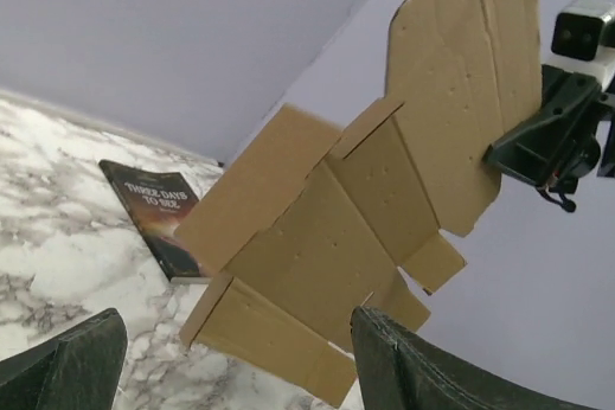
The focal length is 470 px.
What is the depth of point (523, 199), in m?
0.78
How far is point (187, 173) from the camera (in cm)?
83.5
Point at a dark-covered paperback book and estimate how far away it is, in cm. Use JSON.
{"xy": [157, 199], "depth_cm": 64.9}
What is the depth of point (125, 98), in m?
0.74
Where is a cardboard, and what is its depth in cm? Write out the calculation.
Position in the image: (309, 230)
Endpoints: (231, 355), (537, 2)
Apparent span = sqrt((537 - 231)**2 + (355 - 2)**2) = 467 px
True span ~ 31.4 cm
Depth = focal length * true span / apparent span = 470 * 31.4 / 467 = 31.6 cm
